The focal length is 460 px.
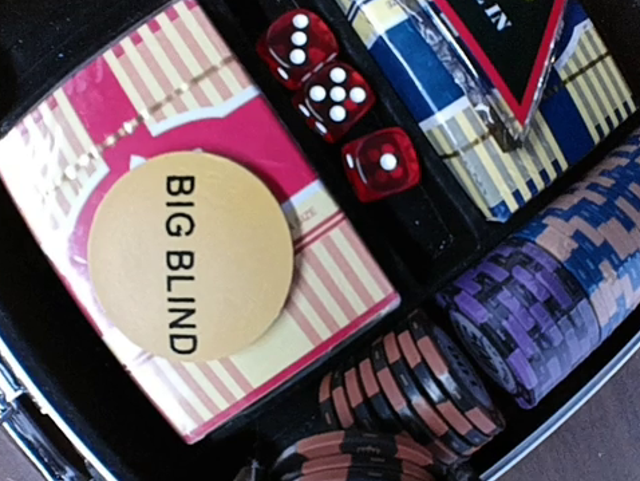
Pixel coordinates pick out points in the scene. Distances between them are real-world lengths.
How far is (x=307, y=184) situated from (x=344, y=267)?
2.1 centimetres

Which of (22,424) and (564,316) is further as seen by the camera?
(22,424)

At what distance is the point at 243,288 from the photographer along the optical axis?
0.098m

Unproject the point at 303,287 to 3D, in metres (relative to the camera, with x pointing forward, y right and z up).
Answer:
(0.103, -0.004, -0.011)

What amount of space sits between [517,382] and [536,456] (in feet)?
0.252

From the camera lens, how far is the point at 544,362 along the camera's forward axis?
9.2 cm

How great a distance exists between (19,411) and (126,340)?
58mm

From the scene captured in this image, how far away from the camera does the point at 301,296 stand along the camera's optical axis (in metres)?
0.103

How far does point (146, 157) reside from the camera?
0.097m

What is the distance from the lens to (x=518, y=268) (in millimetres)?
100

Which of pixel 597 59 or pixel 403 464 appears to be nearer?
pixel 403 464

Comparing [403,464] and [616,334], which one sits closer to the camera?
[403,464]

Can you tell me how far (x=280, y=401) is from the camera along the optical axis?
110mm

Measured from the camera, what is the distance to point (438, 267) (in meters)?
0.120

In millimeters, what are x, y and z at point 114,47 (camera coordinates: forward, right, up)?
(95, -50, 46)

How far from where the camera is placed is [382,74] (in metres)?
0.113
